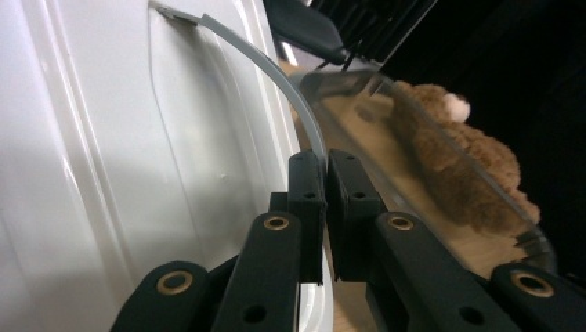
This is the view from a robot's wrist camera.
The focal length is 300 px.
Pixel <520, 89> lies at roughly 1.116 m from the camera.
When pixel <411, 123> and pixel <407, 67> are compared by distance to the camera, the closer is pixel <411, 123>.
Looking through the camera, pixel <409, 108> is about 0.486 m away.
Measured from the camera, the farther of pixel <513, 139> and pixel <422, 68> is pixel <422, 68>.
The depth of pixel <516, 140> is 1.123 m.
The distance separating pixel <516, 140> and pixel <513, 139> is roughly 0.010 m.
